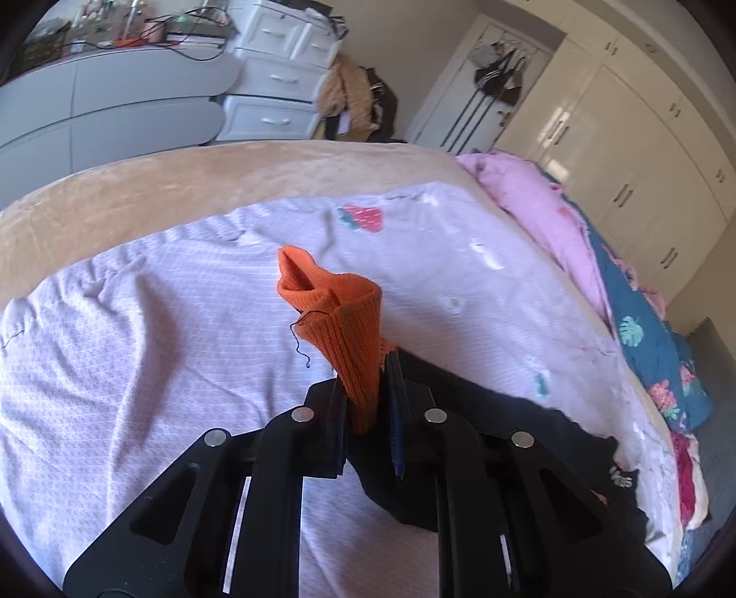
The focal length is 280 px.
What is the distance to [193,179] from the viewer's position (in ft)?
0.911

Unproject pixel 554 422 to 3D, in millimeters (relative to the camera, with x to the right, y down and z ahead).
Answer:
(212, 147, 247)

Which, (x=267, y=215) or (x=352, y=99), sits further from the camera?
(x=352, y=99)

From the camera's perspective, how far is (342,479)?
0.483ft

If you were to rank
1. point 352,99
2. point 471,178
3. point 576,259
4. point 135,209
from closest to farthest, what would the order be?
point 135,209 → point 576,259 → point 471,178 → point 352,99

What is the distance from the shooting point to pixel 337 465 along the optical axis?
6.1cm

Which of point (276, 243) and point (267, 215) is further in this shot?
point (267, 215)

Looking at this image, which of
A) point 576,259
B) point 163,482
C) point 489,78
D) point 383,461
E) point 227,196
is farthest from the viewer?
point 489,78

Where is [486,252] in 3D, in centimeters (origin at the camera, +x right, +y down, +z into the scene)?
(21.1, -7.3, 47.0)

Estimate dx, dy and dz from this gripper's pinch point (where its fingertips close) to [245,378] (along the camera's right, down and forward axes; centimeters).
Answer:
(-7.9, 2.0, 3.4)

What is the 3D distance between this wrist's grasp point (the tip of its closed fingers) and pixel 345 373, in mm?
40

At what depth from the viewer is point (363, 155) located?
0.559m

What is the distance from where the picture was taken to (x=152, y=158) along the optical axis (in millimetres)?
274

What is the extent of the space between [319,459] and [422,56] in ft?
9.956

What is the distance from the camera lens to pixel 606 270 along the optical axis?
795mm

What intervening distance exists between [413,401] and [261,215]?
239 mm

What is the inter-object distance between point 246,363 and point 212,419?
0.046 meters

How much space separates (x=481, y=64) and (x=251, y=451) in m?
3.479

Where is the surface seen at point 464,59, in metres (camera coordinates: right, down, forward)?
(1.078, -2.598, 2.203)

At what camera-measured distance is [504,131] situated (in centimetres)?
198.8

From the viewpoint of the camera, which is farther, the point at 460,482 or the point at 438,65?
the point at 438,65

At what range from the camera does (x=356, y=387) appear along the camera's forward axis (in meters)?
0.091

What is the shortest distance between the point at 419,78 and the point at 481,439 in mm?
3173

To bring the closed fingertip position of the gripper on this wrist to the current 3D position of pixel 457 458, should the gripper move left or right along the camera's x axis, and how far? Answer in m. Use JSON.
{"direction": "right", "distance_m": 0.022}

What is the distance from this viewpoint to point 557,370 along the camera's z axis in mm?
340

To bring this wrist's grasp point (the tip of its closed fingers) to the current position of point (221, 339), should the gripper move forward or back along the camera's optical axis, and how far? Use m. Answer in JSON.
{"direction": "forward", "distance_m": 0.041}

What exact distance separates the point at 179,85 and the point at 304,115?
0.692 m
